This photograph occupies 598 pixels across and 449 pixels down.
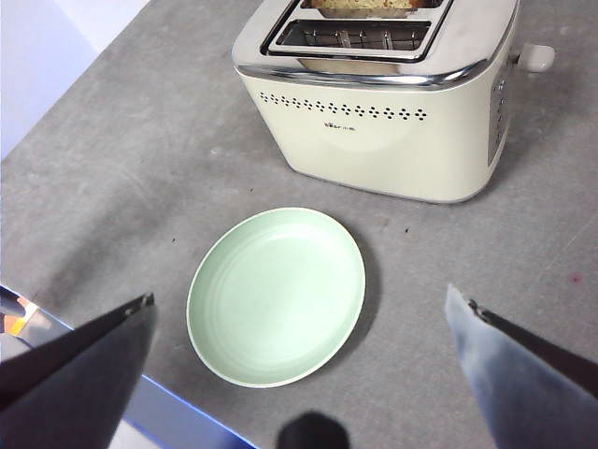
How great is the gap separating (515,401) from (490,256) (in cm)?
33.8

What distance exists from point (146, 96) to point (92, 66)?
224 millimetres

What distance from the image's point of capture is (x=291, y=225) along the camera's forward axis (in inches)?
19.33

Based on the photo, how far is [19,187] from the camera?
2.415ft

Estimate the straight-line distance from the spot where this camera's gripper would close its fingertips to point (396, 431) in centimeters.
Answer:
28.2

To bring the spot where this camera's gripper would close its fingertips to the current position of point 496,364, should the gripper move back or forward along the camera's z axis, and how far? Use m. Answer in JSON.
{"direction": "back", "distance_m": 0.027}

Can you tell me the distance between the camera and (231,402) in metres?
0.419

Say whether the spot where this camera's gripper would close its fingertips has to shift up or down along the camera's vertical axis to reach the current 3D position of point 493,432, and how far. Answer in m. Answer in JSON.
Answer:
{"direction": "down", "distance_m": 0.028}

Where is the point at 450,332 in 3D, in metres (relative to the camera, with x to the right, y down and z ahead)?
(0.132, 0.100, 0.387)

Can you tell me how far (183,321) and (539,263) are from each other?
1.241 feet

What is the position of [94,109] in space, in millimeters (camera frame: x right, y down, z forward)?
(-396, -212, 792)

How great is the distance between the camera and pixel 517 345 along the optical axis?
99mm

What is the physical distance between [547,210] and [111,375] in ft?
1.404

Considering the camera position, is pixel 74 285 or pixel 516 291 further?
pixel 74 285

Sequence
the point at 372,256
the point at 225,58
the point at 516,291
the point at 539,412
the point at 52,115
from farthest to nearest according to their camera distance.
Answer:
the point at 52,115 > the point at 225,58 > the point at 372,256 > the point at 516,291 > the point at 539,412

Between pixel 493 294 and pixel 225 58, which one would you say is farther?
pixel 225 58

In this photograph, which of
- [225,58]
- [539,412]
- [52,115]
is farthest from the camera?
[52,115]

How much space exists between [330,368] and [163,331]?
207 millimetres

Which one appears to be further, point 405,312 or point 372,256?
point 372,256

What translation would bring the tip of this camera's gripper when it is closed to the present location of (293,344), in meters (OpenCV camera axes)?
(-0.013, 0.096, 0.289)

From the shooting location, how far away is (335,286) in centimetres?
44.0

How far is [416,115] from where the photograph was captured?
1.130 feet

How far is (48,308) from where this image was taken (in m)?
0.563

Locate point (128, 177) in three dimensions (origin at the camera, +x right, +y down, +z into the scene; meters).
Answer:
(-0.276, -0.071, 0.655)

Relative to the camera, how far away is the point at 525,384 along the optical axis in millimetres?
97

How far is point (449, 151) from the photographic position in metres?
0.372

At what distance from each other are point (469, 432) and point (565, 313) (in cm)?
13.1
